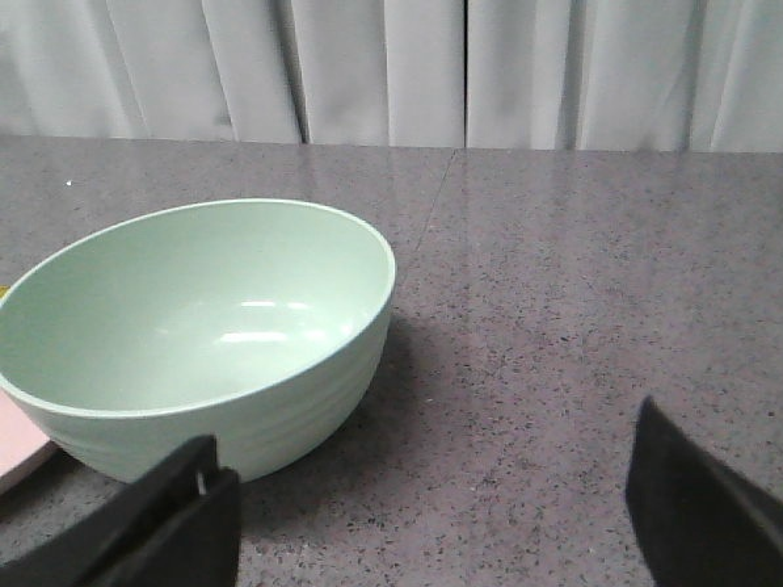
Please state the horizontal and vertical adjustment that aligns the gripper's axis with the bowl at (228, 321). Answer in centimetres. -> 12.7 left; 9.0 down
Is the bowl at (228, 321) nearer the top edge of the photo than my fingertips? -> yes
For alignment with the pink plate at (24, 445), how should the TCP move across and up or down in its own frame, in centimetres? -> 22.0 left; 13.0 down
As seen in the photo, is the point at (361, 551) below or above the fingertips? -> below
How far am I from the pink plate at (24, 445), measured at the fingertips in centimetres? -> 33.0
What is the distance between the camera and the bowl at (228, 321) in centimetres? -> 42.1
